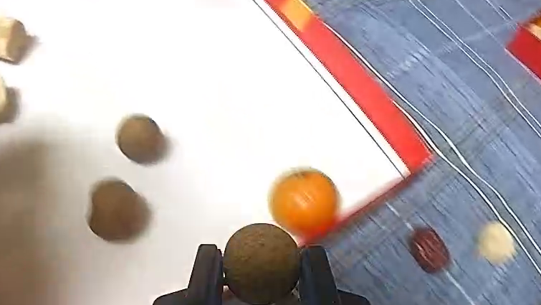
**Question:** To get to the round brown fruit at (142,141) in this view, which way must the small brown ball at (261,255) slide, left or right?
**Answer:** left

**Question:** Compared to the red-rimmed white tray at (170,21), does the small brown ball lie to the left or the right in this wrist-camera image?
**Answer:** right

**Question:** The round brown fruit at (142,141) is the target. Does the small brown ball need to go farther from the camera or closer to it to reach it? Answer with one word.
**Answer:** farther

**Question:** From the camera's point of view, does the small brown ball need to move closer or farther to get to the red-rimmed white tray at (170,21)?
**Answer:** farther

